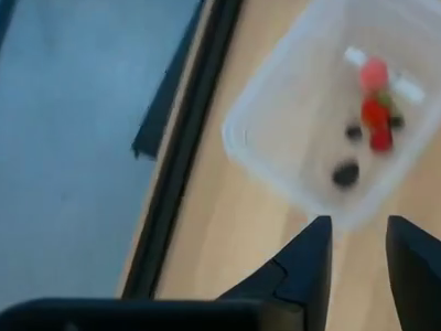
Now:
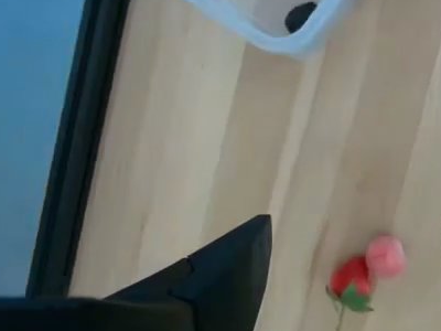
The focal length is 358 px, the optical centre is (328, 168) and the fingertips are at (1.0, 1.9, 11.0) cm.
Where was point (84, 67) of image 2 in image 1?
[160, 206]
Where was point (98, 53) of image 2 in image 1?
[173, 195]
